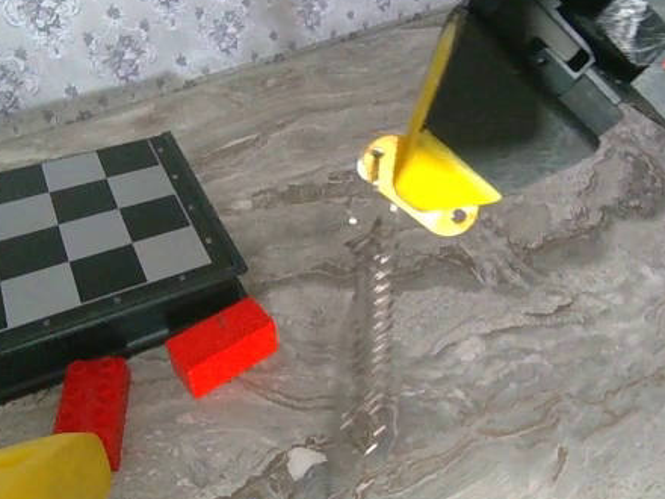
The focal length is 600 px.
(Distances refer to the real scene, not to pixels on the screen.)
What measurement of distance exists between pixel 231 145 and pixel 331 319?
22.9 cm

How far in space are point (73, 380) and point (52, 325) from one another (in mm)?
34

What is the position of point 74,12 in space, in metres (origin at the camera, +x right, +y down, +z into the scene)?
(-0.236, -0.218, 0.568)

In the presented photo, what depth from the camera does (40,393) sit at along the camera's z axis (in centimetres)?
37.4

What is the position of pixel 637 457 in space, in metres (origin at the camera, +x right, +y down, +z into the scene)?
(0.181, 0.124, 0.334)

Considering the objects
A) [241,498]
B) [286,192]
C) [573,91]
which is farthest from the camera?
[286,192]

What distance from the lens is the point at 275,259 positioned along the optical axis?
45.6 centimetres

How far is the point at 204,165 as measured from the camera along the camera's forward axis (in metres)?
0.54

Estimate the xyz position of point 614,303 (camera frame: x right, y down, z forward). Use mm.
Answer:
(209, 40, 421)

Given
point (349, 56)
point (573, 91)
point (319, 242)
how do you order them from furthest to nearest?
point (349, 56) > point (319, 242) > point (573, 91)

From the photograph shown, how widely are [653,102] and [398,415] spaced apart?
256 mm

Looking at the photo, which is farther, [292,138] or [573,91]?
[292,138]

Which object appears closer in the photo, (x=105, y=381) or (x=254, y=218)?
(x=105, y=381)

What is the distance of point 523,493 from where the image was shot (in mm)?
321

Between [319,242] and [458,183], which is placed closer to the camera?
[458,183]

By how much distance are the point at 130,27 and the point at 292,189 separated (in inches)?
9.87

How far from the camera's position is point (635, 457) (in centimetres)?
33.4

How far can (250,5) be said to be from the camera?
0.67 metres

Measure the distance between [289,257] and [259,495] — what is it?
18.3 cm

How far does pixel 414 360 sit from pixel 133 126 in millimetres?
368

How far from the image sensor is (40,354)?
36.0cm

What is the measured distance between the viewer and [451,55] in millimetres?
173

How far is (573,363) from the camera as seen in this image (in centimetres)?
38.3
